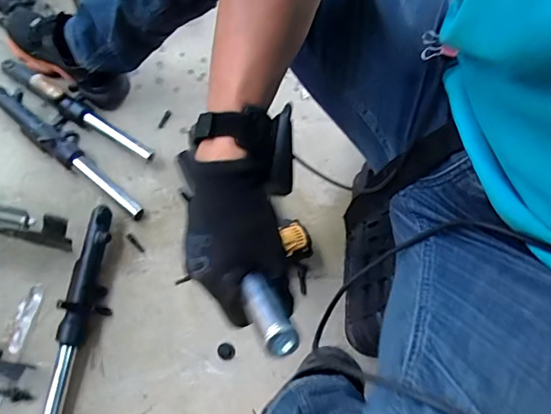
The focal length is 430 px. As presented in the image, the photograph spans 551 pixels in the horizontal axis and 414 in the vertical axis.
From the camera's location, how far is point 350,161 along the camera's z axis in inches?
30.89

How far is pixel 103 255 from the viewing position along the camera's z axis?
0.649 m

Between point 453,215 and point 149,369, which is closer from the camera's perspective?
point 453,215

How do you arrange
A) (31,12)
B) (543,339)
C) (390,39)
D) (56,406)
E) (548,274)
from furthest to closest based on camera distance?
1. (31,12)
2. (56,406)
3. (390,39)
4. (548,274)
5. (543,339)

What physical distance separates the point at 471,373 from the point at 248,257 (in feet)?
0.512

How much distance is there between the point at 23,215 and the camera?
2.038 feet

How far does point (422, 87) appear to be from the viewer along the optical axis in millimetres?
422

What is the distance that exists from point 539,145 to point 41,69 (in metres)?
0.805

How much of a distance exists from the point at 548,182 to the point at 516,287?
0.264 feet

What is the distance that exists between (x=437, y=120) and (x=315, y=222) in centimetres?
36.6

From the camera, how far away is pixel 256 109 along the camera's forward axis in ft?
1.111

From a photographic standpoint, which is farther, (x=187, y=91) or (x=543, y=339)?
(x=187, y=91)

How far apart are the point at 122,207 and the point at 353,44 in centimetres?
43.8

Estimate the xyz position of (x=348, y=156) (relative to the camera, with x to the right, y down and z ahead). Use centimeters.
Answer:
(12.2, -8.9, 78.9)

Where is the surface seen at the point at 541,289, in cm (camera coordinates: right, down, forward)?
(18.3, 5.8, 33.9)

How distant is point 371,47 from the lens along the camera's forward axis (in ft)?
1.473

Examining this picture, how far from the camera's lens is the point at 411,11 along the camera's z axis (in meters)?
0.439

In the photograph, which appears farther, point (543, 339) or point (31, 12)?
point (31, 12)

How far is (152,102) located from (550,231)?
64.9 centimetres

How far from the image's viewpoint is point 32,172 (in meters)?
0.694

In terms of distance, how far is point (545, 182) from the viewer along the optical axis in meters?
0.312

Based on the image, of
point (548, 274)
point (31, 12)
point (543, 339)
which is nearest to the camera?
point (543, 339)

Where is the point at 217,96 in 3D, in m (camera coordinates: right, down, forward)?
(-0.048, -0.088, 0.338)
